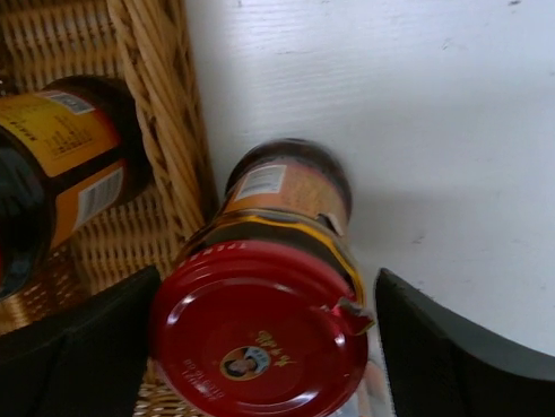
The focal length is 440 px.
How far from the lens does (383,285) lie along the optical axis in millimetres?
134

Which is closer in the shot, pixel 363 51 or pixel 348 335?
pixel 348 335

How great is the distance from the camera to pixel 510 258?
0.250 metres

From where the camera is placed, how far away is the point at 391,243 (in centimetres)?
25.5

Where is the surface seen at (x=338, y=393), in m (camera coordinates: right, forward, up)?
(0.017, 0.122, -0.052)

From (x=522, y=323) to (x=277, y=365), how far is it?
0.211 meters

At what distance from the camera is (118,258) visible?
0.887ft

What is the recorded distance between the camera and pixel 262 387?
12.4 cm

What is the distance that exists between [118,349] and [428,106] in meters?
0.184

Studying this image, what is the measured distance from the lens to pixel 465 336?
0.283ft

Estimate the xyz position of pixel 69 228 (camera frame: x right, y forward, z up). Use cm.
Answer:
(-7.5, 16.1, -0.7)

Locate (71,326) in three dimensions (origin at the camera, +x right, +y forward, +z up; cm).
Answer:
(-4.3, 9.2, -2.5)

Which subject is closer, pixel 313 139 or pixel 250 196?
pixel 250 196

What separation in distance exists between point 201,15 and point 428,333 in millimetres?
188

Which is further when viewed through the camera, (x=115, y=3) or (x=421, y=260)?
(x=421, y=260)

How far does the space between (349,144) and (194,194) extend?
90 millimetres

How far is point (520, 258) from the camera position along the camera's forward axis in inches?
9.82

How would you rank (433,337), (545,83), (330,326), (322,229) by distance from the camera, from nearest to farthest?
1. (433,337)
2. (330,326)
3. (322,229)
4. (545,83)

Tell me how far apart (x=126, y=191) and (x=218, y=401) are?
11.3cm

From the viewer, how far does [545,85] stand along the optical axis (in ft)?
0.700

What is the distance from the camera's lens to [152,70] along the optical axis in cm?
17.0

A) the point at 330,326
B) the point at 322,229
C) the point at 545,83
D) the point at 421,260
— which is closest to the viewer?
the point at 330,326

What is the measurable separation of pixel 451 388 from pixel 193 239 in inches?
3.50
